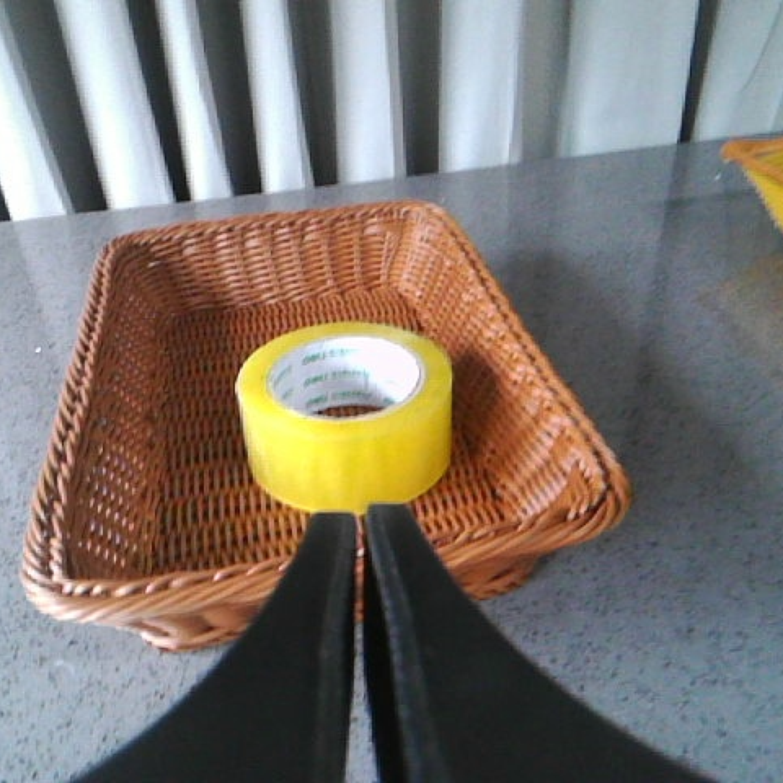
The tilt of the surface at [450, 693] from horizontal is 22 degrees.
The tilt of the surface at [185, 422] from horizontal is 1 degree.
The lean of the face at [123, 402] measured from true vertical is 24 degrees.
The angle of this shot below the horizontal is 36 degrees.
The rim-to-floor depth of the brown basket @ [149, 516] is 59 mm.
